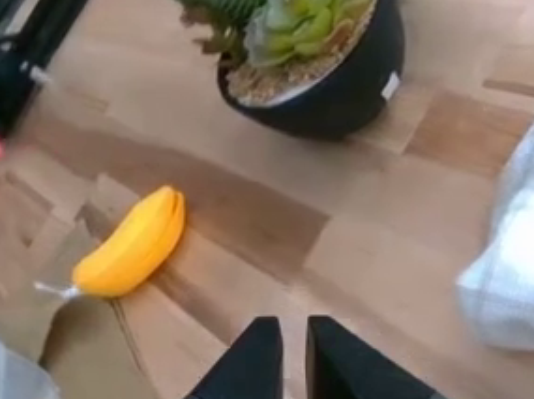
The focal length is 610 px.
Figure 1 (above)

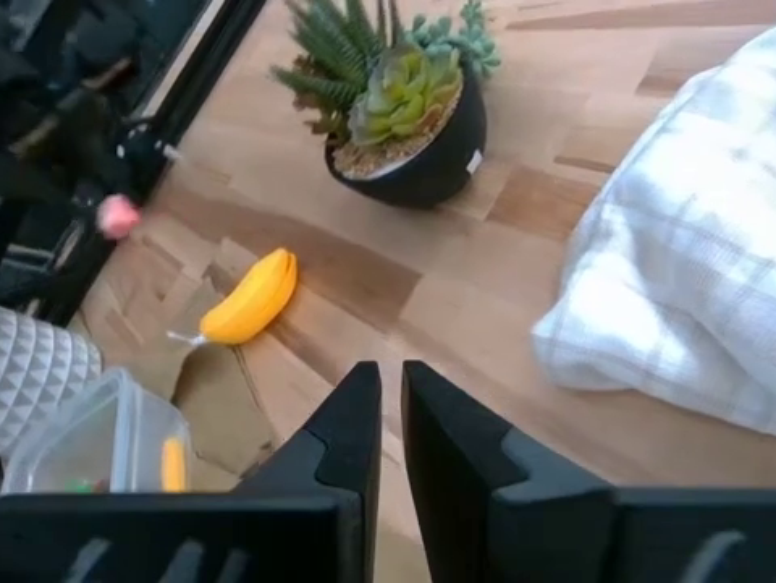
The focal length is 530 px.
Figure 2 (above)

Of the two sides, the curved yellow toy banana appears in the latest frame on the left.
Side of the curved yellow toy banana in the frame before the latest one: left.
